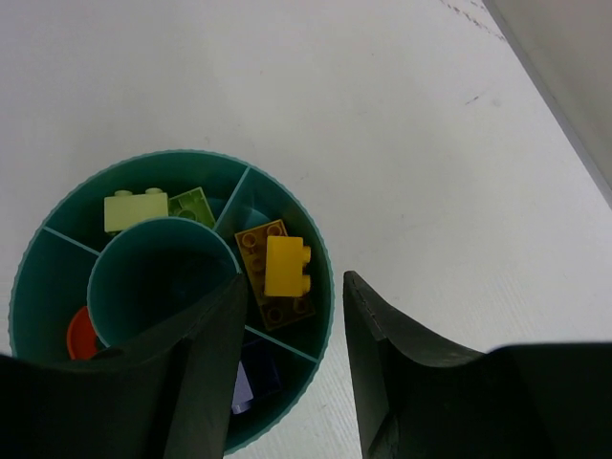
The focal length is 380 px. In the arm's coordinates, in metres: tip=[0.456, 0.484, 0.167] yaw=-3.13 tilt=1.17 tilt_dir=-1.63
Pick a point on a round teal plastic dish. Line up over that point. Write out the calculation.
Round teal plastic dish: pixel (245, 198)
Going straight down, the gripper lands at: (284, 296)
Gap right in the image ≈ -0.021 m
Gap up in the image ≈ 0.055 m
Image right, in the arm's axes = (cos(yaw), sin(yaw)) = (cos(-3.13), sin(-3.13)) = (-1.000, -0.012)
Image up, in the arm's axes = (-sin(yaw), cos(yaw)) = (0.012, -1.000)
Move = gap right × image right + gap up × image up = -0.021 × (-1.000, -0.012) + 0.055 × (0.012, -1.000) = (0.022, -0.055) m
Target = tip + move = (0.456, 0.484) + (0.022, -0.055) = (0.478, 0.429) m
Distance to move = √(0.022² + (-0.055)²) = 0.059 m
Lined up before moving (within 0.02 m)? 0.059 ≥ 0.02, so no
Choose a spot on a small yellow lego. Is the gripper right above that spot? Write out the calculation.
Small yellow lego: pixel (288, 257)
Going straight down, the gripper lands at: (284, 296)
Gap right in the image ≈ 0.002 m
Gap up in the image ≈ 0.020 m
Image right, in the arm's axes = (cos(yaw), sin(yaw)) = (cos(-3.13), sin(-3.13)) = (-1.000, -0.012)
Image up, in the arm's axes = (-sin(yaw), cos(yaw)) = (0.012, -1.000)
Move = gap right × image right + gap up × image up = 0.002 × (-1.000, -0.012) + 0.020 × (0.012, -1.000) = (-0.002, -0.020) m
Target = tip + move = (0.456, 0.484) + (-0.002, -0.020) = (0.454, 0.464) m
Distance to move = √((-0.002)² + (-0.020)²) = 0.02010 m
Lined up (within 0.02 m)? 0.02010 ≥ 0.02, so no
